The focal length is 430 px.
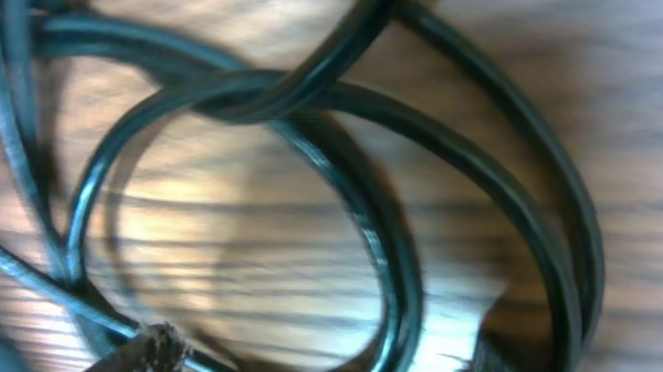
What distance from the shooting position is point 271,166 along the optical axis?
0.320 feet

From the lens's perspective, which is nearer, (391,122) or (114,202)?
(391,122)

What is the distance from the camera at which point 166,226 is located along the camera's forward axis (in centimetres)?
11.3

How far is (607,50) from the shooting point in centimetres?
7.1

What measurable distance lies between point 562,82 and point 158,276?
0.109 metres

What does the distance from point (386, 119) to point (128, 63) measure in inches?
2.48

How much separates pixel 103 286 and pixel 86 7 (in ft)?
0.258

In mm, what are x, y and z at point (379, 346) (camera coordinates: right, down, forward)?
(12, 39, 103)

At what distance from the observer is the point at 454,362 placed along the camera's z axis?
9.8 centimetres

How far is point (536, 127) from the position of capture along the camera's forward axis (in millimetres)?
77

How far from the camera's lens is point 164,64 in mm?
97

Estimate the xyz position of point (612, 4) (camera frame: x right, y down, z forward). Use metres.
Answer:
(0.046, -0.030, 0.069)

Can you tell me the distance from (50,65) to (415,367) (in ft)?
0.391

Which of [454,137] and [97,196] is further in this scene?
[97,196]

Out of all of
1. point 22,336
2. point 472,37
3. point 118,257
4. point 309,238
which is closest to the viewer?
point 472,37

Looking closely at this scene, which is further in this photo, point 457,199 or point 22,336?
point 22,336

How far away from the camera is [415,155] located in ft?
0.284

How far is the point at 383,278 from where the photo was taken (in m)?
0.096

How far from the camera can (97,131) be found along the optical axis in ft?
0.362

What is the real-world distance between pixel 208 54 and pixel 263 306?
6.4 centimetres

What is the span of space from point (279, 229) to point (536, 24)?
0.068 m

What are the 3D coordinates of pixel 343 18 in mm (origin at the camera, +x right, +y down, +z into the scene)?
(2, -32, 83)

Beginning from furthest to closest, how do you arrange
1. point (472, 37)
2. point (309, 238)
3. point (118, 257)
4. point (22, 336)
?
point (22, 336) → point (118, 257) → point (309, 238) → point (472, 37)
